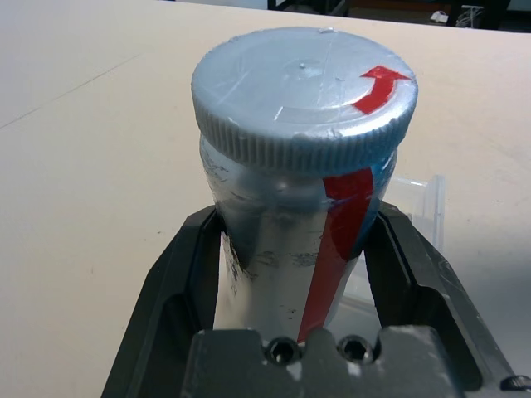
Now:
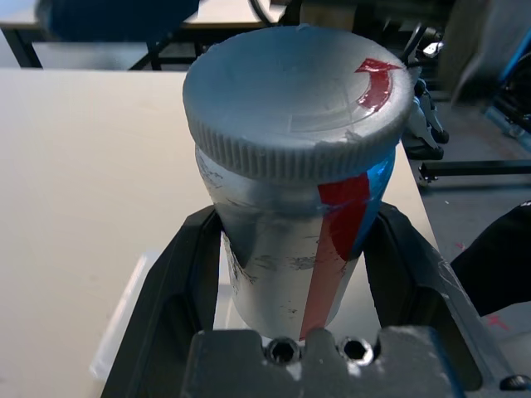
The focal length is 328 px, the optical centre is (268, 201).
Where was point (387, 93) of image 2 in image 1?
moved
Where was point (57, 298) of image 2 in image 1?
[193, 196]
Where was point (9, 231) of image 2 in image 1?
[156, 135]
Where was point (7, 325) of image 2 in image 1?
[153, 208]
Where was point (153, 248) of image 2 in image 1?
hidden
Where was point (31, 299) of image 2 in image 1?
[171, 192]
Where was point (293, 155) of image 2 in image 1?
moved
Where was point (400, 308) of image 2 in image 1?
on the gripper
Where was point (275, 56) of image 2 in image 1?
moved
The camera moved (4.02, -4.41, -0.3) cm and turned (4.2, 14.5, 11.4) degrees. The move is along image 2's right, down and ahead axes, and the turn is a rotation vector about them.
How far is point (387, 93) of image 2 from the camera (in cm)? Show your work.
In image 1: it moved, so can't triangulate
Estimated depth ≈ 7.8 cm
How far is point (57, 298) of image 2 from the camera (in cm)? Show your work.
In image 1: (193, 196)
Lens distortion: small
With the camera's turn undone = (193, 196) rotated by (-4.2, -14.5, -11.4) degrees = (101, 246)
Shift in y = 246 - 298 = -52 px
Pixels from centre = 246 - 201 = 45 px
Depth = (focal length · move down - pixels from centre · move ahead) / shift = (328 · (-4.41) - 45 · (-0.3)) / (-52) = (-1446.48 - (-13.5)) / (-52) = -1432.98 / (-52) = 27.6 cm
